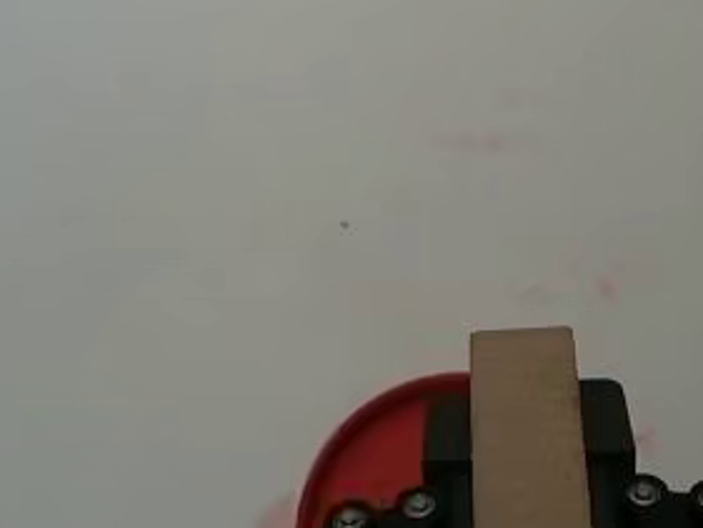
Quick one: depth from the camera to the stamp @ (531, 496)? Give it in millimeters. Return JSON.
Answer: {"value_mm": 145}
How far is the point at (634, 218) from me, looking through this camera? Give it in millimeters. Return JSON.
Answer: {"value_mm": 259}
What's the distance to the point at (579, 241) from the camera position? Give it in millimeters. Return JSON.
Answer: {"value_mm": 255}
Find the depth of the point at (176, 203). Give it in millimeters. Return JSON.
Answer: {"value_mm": 263}
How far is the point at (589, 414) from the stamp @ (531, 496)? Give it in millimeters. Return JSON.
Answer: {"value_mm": 17}
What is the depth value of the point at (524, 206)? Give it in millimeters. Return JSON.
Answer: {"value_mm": 262}
